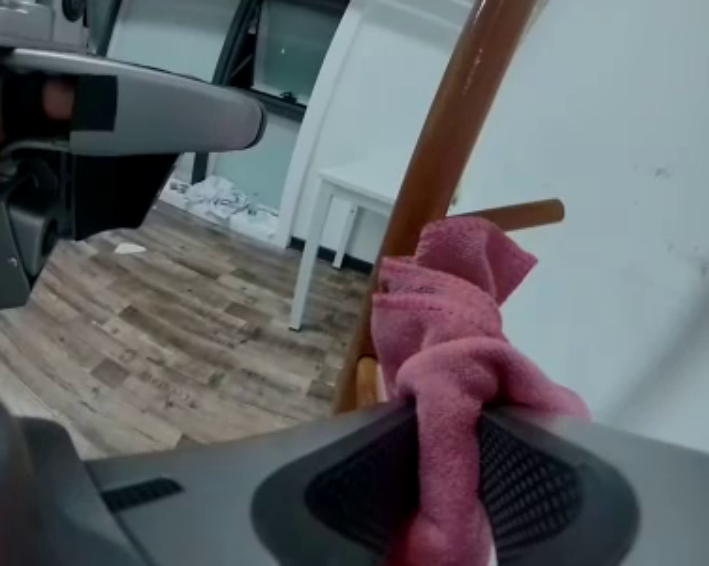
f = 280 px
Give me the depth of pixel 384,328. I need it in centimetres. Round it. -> Roughly 11 cm from the viewpoint.
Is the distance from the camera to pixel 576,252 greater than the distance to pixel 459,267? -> Yes.
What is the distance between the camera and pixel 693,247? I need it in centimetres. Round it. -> The depth is 13 cm.
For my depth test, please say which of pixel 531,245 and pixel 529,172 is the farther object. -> Pixel 529,172 is more distant.
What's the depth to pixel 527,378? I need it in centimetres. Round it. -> Around 9 cm.
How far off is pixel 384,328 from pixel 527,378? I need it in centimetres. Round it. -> approx 6 cm
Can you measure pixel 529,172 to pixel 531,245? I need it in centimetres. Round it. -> Around 24 cm.
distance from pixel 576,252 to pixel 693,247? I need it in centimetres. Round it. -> They're about 18 cm apart.
